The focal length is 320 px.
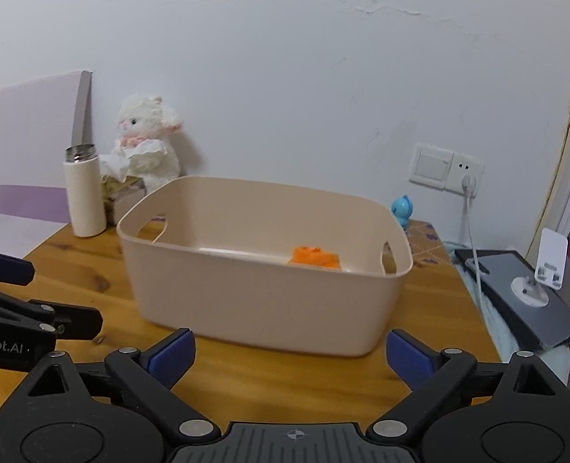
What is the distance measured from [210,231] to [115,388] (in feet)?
1.35

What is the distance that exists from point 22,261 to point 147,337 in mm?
176

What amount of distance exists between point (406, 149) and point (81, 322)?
66.9 centimetres

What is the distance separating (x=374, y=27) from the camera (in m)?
0.55

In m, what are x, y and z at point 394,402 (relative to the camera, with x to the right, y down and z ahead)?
(0.108, 0.167, 0.279)

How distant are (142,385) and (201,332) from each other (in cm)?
26.3

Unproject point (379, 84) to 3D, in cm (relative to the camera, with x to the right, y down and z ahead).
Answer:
(18.9, -30.4, 60.6)

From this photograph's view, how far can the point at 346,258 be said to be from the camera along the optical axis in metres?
0.47

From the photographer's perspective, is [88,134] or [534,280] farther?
[88,134]

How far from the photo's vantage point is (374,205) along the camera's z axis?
429 mm

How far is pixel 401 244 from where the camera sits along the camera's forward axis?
34.0 centimetres

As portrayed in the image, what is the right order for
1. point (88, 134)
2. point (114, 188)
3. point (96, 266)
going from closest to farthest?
1. point (96, 266)
2. point (114, 188)
3. point (88, 134)

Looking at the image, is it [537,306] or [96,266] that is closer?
[96,266]

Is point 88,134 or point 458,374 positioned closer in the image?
point 458,374

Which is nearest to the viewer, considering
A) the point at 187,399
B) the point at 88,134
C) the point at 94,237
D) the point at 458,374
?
the point at 458,374

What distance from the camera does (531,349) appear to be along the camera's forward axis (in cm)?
43.7

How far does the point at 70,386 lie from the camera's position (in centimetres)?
6.2

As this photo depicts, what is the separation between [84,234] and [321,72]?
54.3cm

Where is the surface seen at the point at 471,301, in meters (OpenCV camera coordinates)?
(0.291, 0.105, 0.447)

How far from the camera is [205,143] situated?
708mm

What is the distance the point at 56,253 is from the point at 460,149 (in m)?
0.81

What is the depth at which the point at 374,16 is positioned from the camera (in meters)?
0.54

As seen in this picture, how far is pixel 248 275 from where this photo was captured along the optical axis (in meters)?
0.27
